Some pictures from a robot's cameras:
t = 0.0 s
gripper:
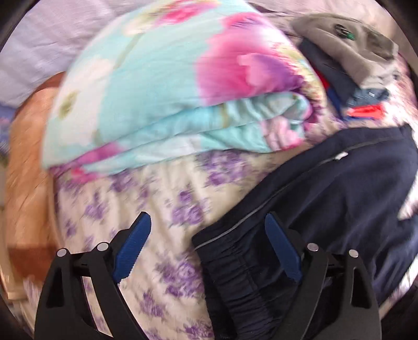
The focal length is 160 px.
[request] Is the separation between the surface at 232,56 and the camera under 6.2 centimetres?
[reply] no
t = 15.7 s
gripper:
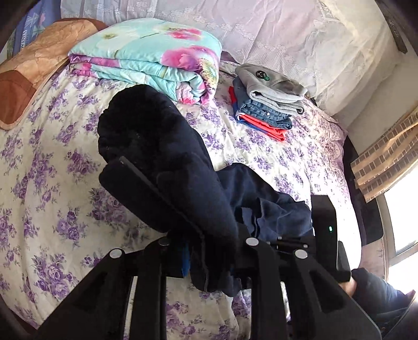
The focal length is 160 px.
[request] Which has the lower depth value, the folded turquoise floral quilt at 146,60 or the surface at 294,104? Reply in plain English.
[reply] The folded turquoise floral quilt at 146,60 is nearer the lens.
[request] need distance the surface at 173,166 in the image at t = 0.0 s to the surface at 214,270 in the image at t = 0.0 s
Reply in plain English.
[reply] Around 14.4 centimetres.
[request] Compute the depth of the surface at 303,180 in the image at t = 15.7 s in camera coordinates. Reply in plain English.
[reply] I'd estimate 46.6 centimetres.
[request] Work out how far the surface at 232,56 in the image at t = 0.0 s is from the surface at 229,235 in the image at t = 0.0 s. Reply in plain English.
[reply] Somewhere around 18.9 centimetres.
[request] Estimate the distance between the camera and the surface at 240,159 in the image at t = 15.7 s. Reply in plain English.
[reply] Maybe 37.8 centimetres.
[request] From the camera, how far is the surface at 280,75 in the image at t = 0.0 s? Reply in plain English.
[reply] The surface at 280,75 in the image at t = 0.0 s sits about 11.9 centimetres away.
